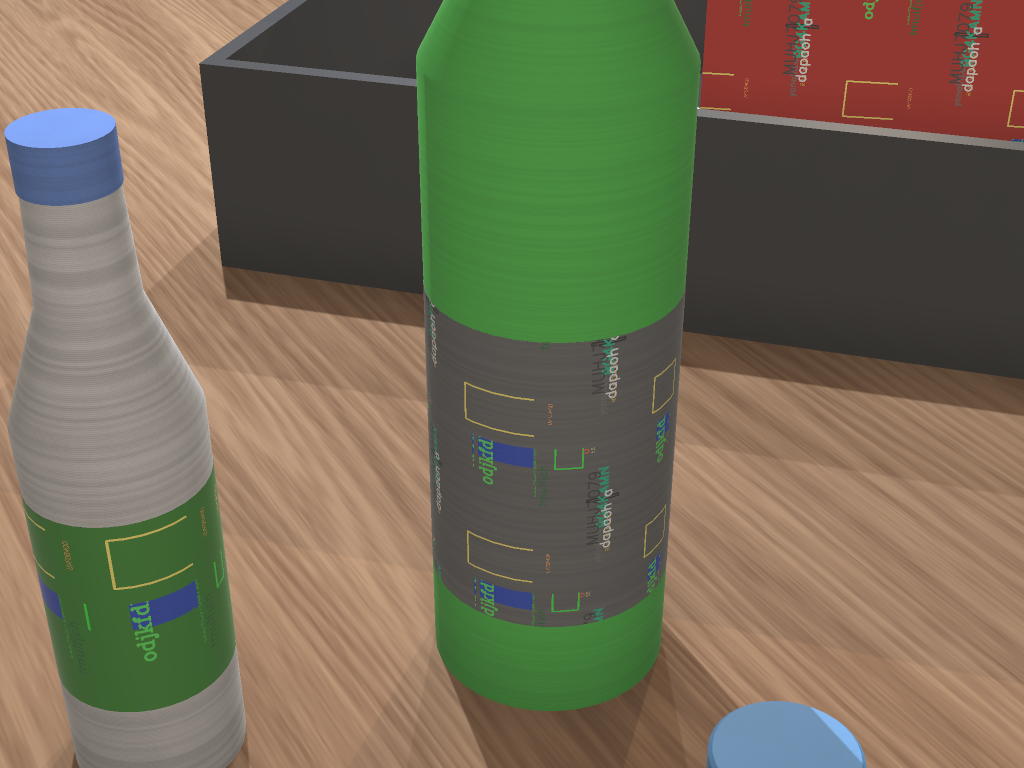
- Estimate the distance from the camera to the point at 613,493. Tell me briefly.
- The point at 613,493 appears at a camera distance of 49.9cm.
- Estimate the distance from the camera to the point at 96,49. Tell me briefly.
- The point at 96,49 appears at a camera distance of 117.4cm.
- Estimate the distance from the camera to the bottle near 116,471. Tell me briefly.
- The bottle near 116,471 appears at a camera distance of 43.9cm.
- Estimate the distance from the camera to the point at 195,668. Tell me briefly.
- The point at 195,668 appears at a camera distance of 48.9cm.
